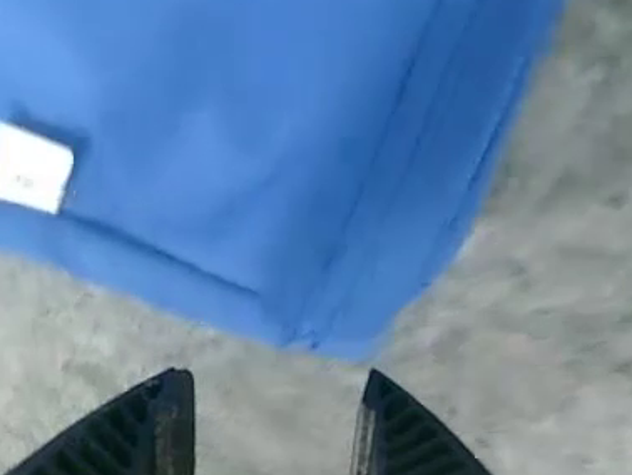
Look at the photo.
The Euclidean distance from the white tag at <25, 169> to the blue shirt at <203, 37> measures 4.7 centimeters.
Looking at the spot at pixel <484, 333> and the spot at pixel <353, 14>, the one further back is the spot at pixel <484, 333>.
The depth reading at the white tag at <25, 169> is 15.2 centimeters.
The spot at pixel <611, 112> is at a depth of 14.5 centimeters.
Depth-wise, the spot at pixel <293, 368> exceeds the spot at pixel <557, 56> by 3.8 centimeters.
